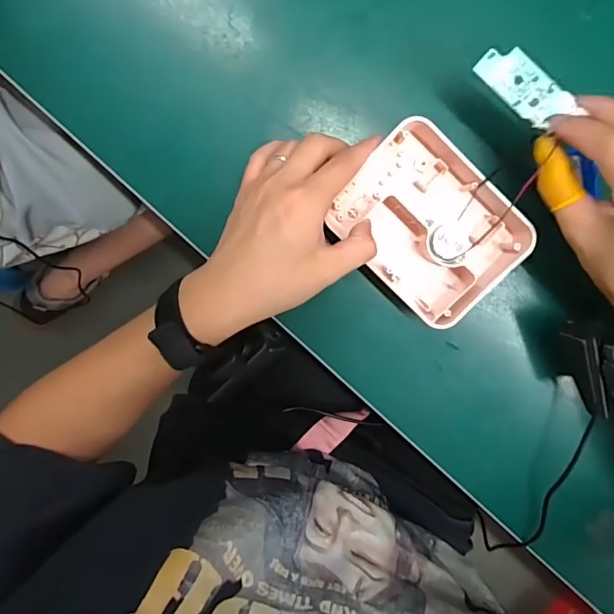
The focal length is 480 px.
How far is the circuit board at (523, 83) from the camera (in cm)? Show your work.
Edge pixels: (490, 48), (566, 114)
Physical size ≈ 6.0 cm
Apparent size = √((566 − 490)² + (114 − 48)²) = 101 px
Distance from the camera = focal length × physical size / apparent size = 480 × 6.0 / 101 = 28.5 cm
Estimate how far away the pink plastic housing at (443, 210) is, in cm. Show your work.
Edge pixels: (366, 160), (494, 288)
Physical size ≈ 13.4 cm
Apparent size = √((494 − 366)² + (288 − 160)²) = 181 px
Distance from the camera = focal length × physical size / apparent size = 480 × 13.4 / 181 = 35.5 cm
